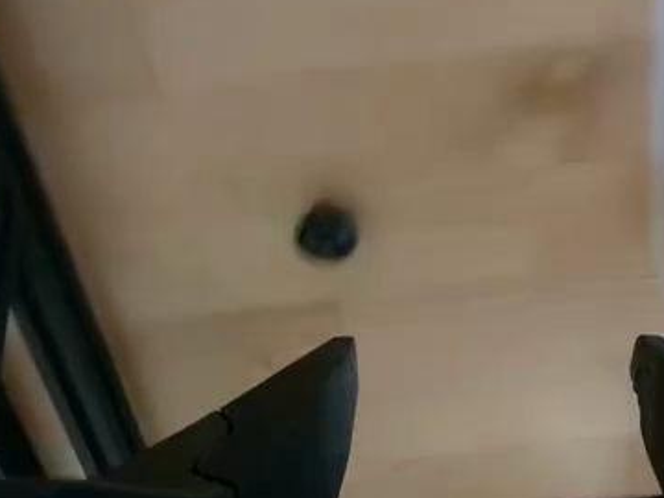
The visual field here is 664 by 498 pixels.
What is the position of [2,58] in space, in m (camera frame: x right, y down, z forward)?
(-0.119, -0.070, 0.240)

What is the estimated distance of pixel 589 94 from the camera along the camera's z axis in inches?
8.57

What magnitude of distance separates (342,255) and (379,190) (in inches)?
1.21

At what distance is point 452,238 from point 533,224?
35 mm

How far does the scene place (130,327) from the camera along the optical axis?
28.2 centimetres

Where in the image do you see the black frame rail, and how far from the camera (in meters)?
(4, 314), 0.231 meters

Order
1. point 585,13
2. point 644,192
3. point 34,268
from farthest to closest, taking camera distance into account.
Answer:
point 34,268 → point 644,192 → point 585,13

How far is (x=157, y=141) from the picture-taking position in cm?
24.6

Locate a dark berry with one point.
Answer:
(323, 231)

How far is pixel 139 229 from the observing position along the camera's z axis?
0.860 feet

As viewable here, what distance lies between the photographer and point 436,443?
293mm

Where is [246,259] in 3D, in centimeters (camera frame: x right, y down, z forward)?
(-3.5, 0.4, 26.3)

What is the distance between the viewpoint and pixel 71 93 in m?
0.242

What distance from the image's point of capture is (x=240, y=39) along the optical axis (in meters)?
0.227

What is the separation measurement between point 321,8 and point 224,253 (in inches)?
4.22

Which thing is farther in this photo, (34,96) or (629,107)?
(34,96)

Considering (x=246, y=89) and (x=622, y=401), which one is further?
(x=622, y=401)

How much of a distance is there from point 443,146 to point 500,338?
3.68 inches

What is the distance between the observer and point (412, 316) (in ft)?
0.872
